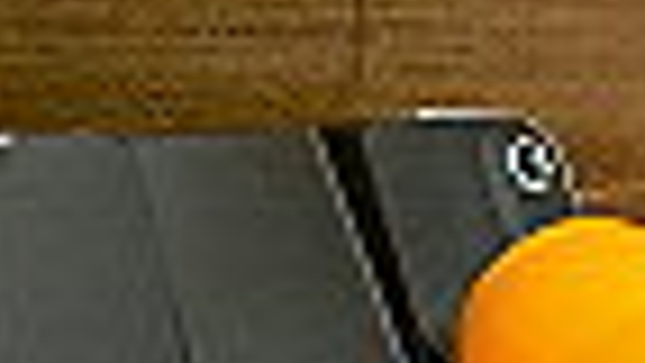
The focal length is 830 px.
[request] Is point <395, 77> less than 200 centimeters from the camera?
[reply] yep
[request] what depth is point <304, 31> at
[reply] 89.1 centimeters
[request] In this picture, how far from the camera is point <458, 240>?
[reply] 68.7 centimeters
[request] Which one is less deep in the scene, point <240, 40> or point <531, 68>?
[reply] point <240, 40>
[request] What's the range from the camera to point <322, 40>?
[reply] 89.6 centimeters
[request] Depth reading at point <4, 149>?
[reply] 53.0 centimeters
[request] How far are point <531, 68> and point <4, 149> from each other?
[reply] 67.1 centimeters
